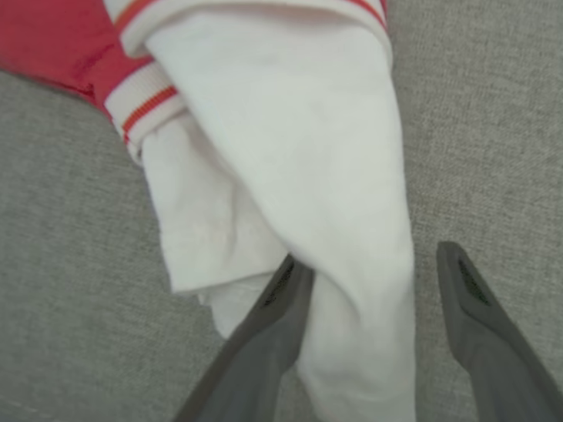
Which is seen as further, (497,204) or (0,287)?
(0,287)

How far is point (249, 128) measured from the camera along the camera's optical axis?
0.084 metres

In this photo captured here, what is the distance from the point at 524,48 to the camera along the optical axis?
0.371 feet

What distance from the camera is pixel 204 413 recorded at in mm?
65

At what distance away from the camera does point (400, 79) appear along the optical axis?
0.119 m

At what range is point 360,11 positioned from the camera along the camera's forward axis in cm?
8.8

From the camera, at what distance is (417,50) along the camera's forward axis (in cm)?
12.0

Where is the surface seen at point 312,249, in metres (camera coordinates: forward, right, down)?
(0.082, 0.007, 0.008)

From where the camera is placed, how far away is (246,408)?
70mm

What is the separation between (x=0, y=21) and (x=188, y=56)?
0.083 meters

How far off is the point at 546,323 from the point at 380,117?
0.245ft

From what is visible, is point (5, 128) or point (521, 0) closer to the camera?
point (521, 0)

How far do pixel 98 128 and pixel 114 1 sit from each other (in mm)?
55

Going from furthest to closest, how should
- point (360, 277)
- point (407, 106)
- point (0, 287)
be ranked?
1. point (0, 287)
2. point (407, 106)
3. point (360, 277)

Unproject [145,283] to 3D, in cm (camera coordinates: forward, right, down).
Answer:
(12.6, -4.1, 2.2)

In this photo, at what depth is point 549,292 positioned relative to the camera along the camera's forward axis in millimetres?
96

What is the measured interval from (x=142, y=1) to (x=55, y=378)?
11.2 centimetres
